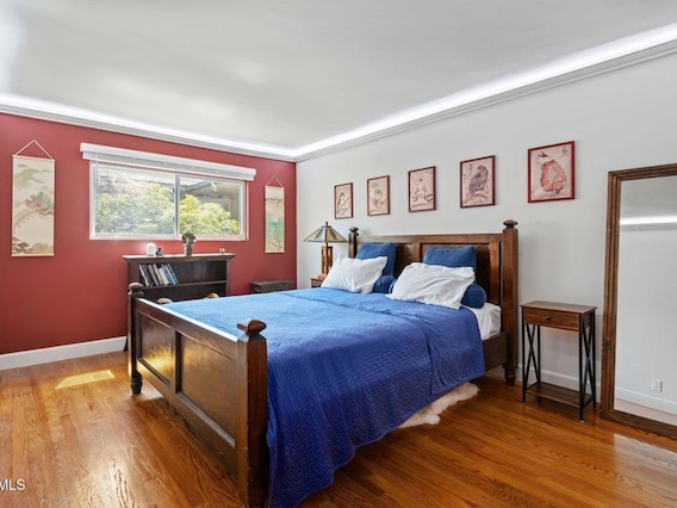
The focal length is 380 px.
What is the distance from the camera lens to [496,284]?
3173 millimetres

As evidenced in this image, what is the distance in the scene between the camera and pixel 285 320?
2439mm

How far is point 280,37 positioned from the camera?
8.07 ft

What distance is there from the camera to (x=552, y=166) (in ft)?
9.55

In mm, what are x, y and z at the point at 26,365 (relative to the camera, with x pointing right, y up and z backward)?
(-2908, -1042, -3717)

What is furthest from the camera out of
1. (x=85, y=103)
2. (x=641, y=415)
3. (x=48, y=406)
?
(x=85, y=103)

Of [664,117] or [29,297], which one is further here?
[29,297]

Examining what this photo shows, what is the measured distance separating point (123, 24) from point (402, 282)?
2598 mm

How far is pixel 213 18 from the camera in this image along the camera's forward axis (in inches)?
88.8

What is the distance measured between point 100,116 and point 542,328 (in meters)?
4.62

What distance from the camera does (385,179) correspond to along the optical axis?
168 inches

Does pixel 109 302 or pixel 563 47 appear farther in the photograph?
pixel 109 302

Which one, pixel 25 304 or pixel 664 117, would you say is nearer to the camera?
pixel 664 117

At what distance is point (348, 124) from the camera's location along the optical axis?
4241 mm

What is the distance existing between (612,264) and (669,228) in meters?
0.38

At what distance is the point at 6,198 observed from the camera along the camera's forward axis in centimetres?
362

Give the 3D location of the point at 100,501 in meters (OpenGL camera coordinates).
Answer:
(-1.06, -1.11, -1.77)

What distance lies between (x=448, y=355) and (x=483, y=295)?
0.74m

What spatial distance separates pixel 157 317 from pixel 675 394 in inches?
131

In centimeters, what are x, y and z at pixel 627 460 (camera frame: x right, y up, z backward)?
(155, -110, -198)

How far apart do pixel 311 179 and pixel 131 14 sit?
10.7ft

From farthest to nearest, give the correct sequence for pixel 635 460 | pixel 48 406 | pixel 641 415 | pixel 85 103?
pixel 85 103 > pixel 48 406 > pixel 641 415 > pixel 635 460

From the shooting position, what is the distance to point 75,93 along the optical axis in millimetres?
3412
